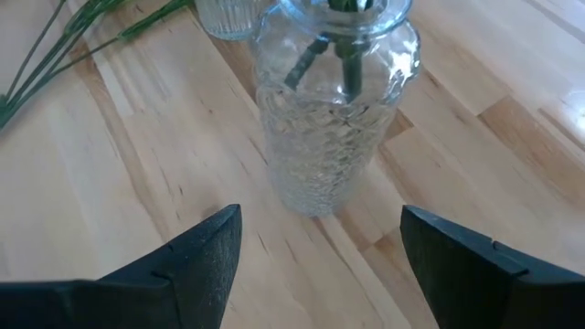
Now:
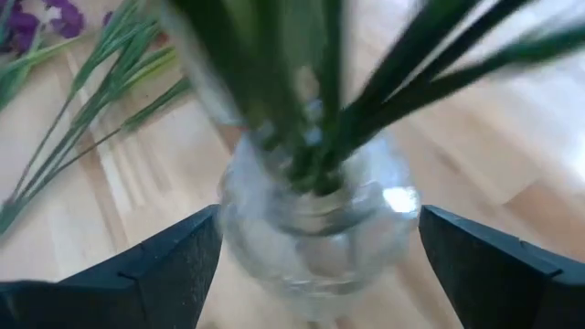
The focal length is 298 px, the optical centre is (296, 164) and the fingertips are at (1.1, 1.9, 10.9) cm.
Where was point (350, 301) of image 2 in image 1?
[348, 189]
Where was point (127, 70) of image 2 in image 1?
out of view
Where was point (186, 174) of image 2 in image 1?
[186, 82]
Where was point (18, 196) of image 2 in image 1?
[14, 95]
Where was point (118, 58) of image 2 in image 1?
out of view
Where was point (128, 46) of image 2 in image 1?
out of view
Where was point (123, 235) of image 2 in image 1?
[126, 135]
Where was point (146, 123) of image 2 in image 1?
[143, 37]
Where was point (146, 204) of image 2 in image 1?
[147, 108]
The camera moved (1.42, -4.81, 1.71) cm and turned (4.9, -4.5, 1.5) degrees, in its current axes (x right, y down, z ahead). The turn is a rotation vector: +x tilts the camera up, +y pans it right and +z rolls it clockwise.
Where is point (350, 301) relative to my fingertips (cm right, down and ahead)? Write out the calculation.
Match in image 1: (348, 189)
Lens distortion: small
With the camera's turn undone = (348, 189) rotated by (-4.9, 4.5, -1.5) degrees = (374, 214)
Shift in y = 214 - 301 = -87 px
Pixels from centre = 214 - 164 = 50 px
Depth = (focal length * move down - pixels from centre * move ahead) / shift = (298 * (-4.81) - 50 * 1.71) / (-87) = (-1433.38 - 85.5) / (-87) = -1518.88 / (-87) = 17.5 cm
Right of the camera = (x - centre x) * depth / focal length = (350 - 296) * 17.5 / 298 = 3.2 cm
Down from the camera = (y - centre y) * depth / focal length = (301 - 164) * 17.5 / 298 = 8.0 cm
Offset = (right, down, depth) - fingertips = (3.2, 8.0, 17.5) - (1.1, 1.9, 10.9) = (2.1, 6.1, 6.6) cm
Between the fingers? no
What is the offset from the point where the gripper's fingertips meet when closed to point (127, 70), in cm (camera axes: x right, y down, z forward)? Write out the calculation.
Match in image 1: out of view, so can't triangulate
Estimated depth ≈ 26.3 cm
Right of the camera ≈ -15.1 cm
Down from the camera ≈ -8.4 cm
Offset = (right, down, depth) - fingertips = (-15.1, -8.4, 26.3) - (1.1, 1.9, 10.9) = (-16.2, -10.3, 15.4) cm
Between the fingers? no
